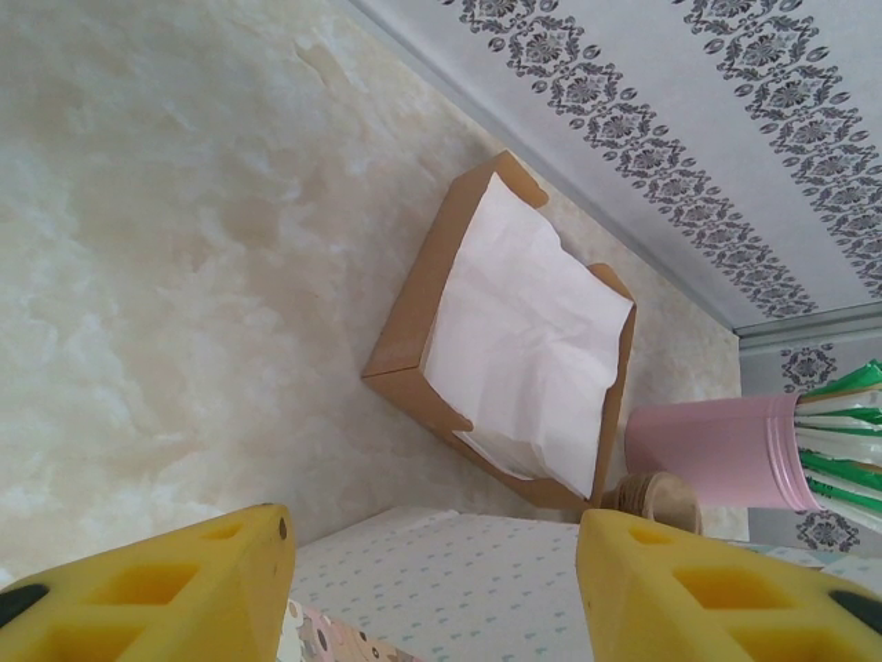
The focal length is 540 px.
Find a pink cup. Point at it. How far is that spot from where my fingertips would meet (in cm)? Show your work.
Where the fingertips would meet: at (436, 533), depth ≈ 9.4 cm
Pink cup: at (733, 448), depth ≈ 48.5 cm
Forward = object depth - fingertip depth = 48.5 - 9.4 = 39.1 cm
Right of the fingertips ≈ 27.2 cm
Down from the fingertips ≈ 6.8 cm
Straight-line distance = √(forward² + right² + down²) = √(39.1² + 27.2² + 6.8²) = 48.1 cm
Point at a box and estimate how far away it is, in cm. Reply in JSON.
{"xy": [393, 373], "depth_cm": 33.8}
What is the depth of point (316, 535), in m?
0.322
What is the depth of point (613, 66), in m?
0.473
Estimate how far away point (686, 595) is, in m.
0.063
